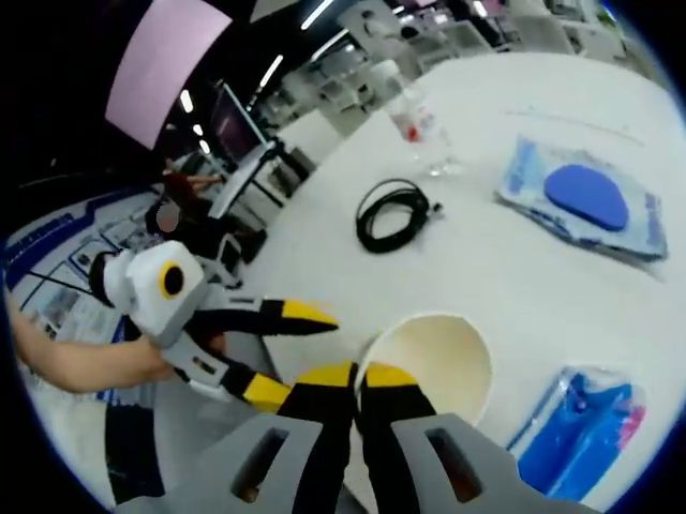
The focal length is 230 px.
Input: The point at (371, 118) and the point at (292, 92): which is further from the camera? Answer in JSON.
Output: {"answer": "point at (292, 92)"}
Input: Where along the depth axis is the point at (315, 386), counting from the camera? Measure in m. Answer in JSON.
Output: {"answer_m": 0.077}
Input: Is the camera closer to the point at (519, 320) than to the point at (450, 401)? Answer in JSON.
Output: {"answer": false}
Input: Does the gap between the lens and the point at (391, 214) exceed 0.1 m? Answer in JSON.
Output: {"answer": true}
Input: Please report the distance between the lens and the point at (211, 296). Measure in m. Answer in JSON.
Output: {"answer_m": 0.181}
